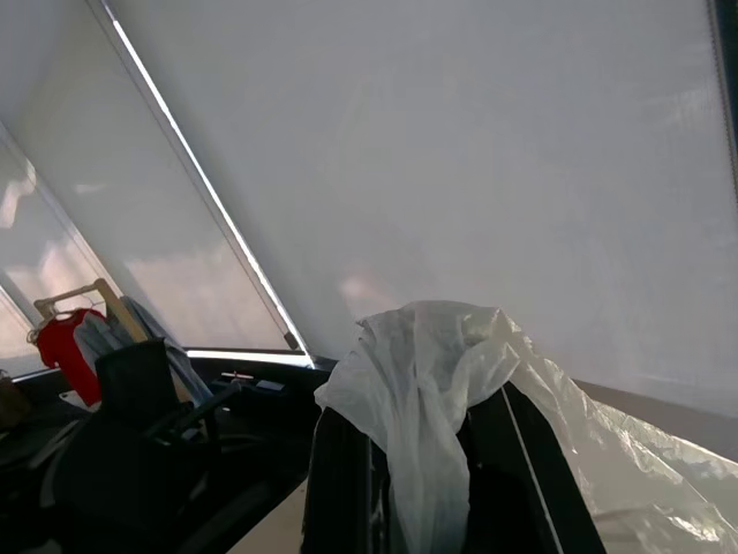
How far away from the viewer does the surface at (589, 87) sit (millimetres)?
582
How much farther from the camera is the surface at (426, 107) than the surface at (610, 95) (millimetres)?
184
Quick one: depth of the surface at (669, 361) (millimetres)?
695
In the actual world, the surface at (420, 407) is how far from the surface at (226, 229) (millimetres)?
1447
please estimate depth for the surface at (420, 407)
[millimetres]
71
